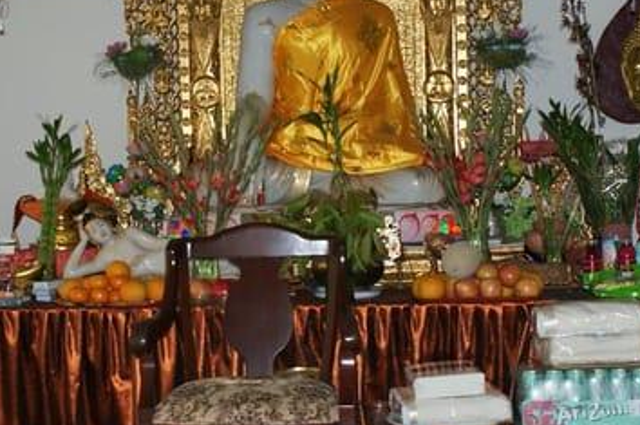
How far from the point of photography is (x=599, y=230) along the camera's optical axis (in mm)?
5097

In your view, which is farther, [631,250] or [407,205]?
[407,205]

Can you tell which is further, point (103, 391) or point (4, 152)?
point (4, 152)

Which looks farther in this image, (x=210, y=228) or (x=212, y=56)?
(x=212, y=56)

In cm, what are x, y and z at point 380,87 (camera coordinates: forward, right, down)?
(620, 28, -58)

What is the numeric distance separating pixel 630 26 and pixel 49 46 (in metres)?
2.76

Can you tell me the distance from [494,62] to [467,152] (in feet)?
1.73

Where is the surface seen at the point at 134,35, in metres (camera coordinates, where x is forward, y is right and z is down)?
(6.39, -0.88, -0.84)

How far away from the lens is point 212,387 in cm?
386

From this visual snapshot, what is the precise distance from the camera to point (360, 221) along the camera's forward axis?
466 cm

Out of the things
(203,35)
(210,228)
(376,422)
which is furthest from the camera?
(203,35)

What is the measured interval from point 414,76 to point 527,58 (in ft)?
1.81

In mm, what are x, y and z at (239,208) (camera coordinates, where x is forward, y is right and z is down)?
(5562, -332, -15)

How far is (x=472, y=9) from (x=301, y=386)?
299 cm

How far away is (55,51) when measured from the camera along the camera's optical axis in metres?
6.50

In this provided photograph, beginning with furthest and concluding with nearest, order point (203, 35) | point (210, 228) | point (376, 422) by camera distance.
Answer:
point (203, 35)
point (210, 228)
point (376, 422)

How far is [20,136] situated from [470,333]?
2.88m

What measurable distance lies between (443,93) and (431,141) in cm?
90

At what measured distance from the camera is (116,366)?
466 centimetres

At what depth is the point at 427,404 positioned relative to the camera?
13.8 ft

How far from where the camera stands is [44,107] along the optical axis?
6.51 meters

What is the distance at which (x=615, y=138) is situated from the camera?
6.29m

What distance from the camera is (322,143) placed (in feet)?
19.4
